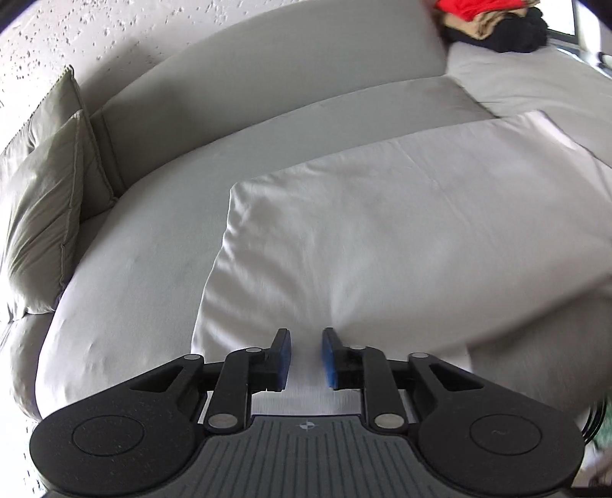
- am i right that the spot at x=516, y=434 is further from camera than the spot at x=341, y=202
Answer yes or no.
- No.
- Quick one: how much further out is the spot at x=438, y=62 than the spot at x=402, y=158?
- ~16.9 centimeters.
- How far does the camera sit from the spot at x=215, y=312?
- ~19.4 centimeters.
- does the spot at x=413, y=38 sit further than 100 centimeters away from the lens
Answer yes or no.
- No.
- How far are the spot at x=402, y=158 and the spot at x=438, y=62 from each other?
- ~41.1 centimeters.
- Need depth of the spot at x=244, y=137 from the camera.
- ~47.3 centimeters.
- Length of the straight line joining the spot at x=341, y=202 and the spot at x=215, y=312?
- ~14.2 centimeters.
